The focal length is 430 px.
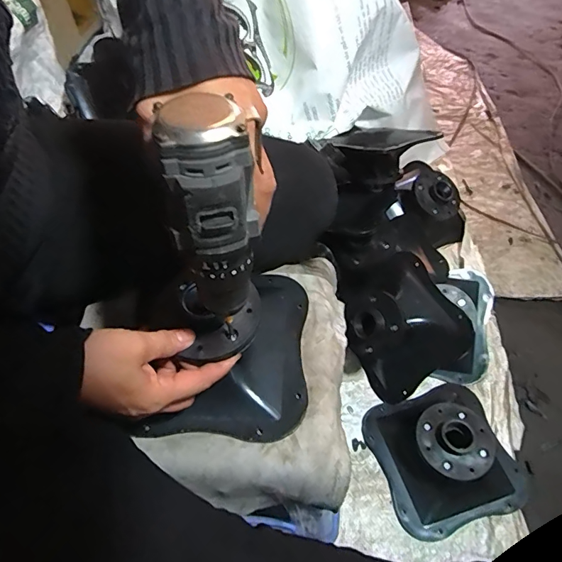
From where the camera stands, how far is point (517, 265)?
32.59 inches

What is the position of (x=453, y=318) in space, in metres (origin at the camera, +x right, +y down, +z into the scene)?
(0.240, 0.053, 0.601)

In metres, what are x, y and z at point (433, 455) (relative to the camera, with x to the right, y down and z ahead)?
(0.196, 0.225, 0.557)

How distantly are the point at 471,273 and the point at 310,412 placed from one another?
445 mm

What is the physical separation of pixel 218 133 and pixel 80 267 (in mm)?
292

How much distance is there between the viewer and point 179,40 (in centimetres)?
24.3

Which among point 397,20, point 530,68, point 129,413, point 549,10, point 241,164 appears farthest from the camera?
point 549,10

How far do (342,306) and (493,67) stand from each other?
1.146 m

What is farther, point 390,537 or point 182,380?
point 390,537

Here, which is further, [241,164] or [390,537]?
[390,537]

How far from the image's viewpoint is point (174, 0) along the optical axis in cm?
24.2

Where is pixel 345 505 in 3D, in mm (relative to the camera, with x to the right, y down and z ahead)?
(86, 302, 582)

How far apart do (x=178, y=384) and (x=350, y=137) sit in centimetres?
67.7

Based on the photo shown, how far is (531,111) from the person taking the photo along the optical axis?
114.7 cm

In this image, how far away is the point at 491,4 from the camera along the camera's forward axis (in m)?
1.600

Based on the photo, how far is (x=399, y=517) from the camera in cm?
57.5

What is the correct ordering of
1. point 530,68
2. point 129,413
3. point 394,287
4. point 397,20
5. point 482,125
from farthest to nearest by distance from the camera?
point 530,68 → point 482,125 → point 397,20 → point 394,287 → point 129,413

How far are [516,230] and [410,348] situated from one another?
15.92 inches

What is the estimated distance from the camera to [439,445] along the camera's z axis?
0.561 m

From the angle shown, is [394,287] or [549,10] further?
[549,10]

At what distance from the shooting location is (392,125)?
86.7cm

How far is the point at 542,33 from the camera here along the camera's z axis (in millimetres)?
1407

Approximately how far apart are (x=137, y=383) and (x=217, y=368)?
7.2cm
